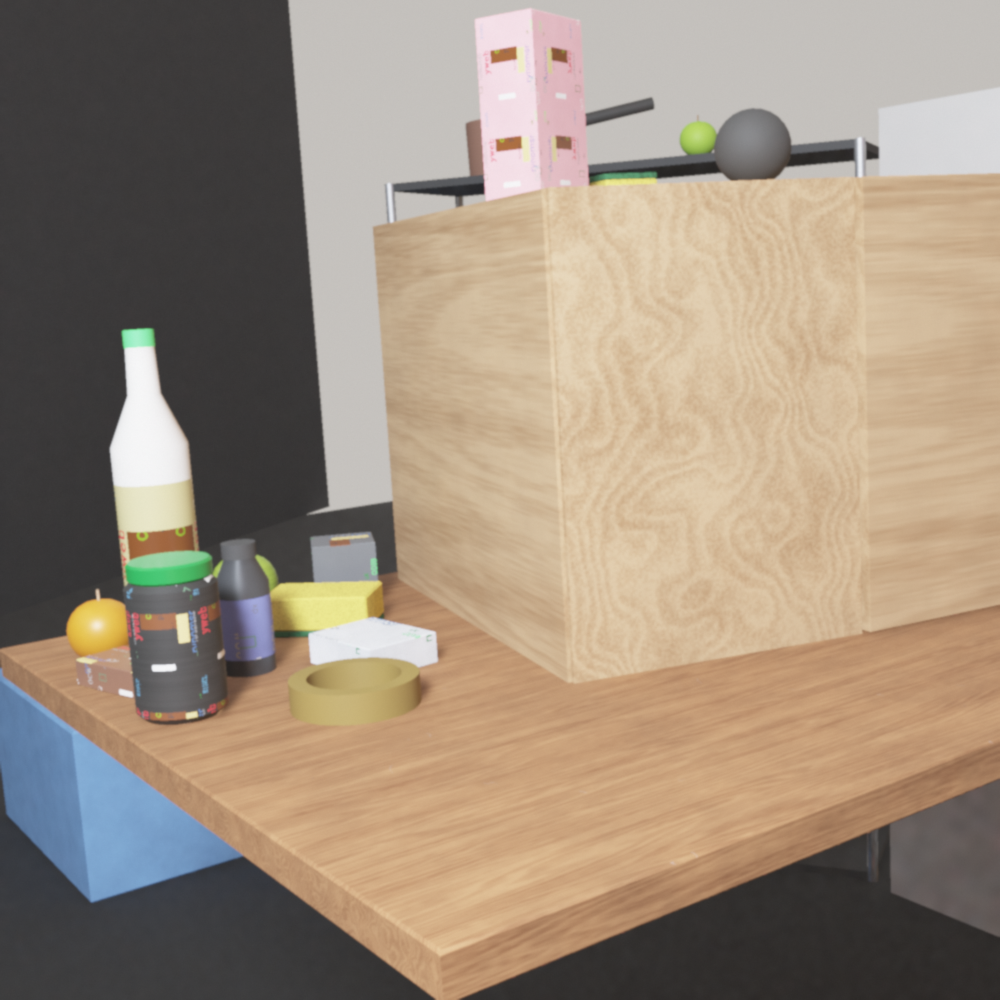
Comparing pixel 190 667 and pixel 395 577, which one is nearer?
pixel 190 667

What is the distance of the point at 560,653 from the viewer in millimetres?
1118

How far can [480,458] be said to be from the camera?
1.247 meters

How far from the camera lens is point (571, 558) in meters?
1.092

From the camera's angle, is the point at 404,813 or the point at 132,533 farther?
the point at 132,533

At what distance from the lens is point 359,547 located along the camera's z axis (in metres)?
1.416

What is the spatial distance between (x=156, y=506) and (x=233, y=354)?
4.565m

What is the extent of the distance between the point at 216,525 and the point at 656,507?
187.45 inches

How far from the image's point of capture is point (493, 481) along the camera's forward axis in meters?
1.222

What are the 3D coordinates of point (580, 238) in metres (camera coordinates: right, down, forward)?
(0.063, -0.204, 1.060)

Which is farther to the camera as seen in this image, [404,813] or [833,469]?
[833,469]

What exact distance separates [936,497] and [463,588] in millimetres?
451

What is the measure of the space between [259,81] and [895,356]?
17.252 ft

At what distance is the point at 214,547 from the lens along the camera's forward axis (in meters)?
5.623

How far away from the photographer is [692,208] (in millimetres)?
1092

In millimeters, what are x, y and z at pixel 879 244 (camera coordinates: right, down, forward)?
(321, -216, 1151)

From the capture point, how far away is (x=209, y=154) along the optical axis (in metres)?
5.621

